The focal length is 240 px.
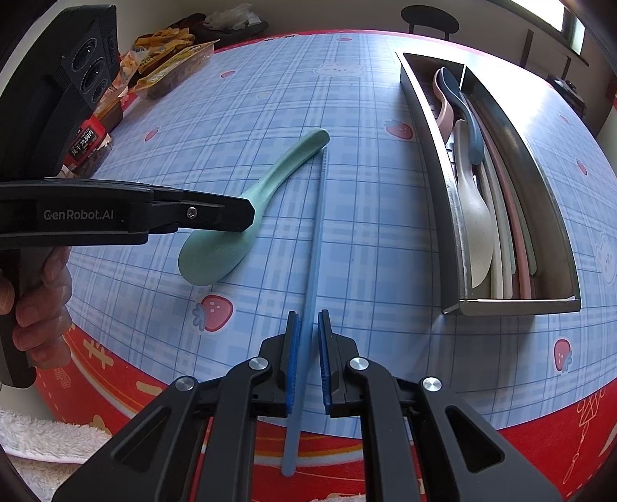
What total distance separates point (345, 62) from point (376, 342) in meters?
0.344

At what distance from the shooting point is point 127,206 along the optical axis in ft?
0.205

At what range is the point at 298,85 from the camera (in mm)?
240

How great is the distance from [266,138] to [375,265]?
0.150 metres

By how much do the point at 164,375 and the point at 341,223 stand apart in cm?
16.1

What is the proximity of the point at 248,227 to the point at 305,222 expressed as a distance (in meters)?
0.038

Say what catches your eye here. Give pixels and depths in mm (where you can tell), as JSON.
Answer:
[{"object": "white towel", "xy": [48, 442]}, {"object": "chopstick", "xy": [314, 239], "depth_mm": 150}, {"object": "metal utensil tray", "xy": [452, 200], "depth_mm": 103}]

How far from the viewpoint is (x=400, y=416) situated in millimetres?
51

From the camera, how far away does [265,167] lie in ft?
0.606

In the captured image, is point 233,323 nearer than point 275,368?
No

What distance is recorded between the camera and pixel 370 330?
124 millimetres

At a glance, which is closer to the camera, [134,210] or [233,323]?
[134,210]

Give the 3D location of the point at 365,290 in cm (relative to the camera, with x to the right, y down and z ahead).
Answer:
(3.2, 2.3, 13.3)

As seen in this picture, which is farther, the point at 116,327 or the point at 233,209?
the point at 116,327

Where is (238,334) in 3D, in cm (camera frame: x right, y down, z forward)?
(-4.2, 5.0, 13.3)

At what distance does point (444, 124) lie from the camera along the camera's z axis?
15.2 cm

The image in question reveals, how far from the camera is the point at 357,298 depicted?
13.2 cm

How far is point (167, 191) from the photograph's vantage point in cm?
8.5
